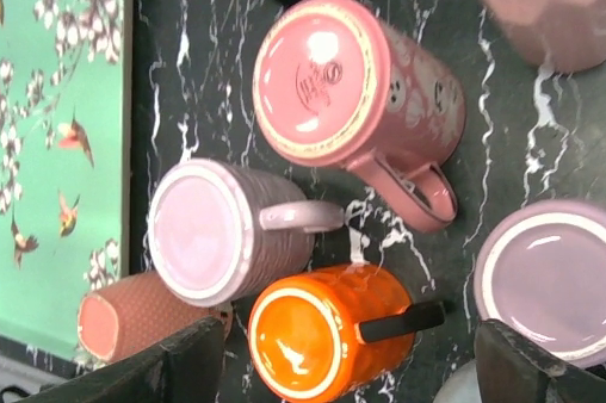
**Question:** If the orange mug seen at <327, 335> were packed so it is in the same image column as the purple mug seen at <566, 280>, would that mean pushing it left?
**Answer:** No

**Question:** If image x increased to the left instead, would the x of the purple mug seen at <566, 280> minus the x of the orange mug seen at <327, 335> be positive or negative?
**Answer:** Negative

